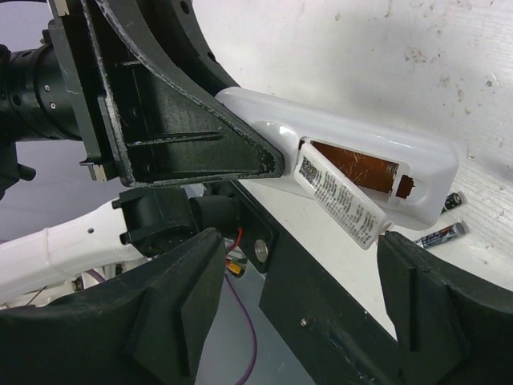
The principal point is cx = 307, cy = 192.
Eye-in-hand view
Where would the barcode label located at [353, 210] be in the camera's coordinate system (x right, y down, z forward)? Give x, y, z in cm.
(2.0, 0.8, 15.3)
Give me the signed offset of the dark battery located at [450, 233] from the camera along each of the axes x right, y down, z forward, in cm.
(10.4, 3.0, 25.3)
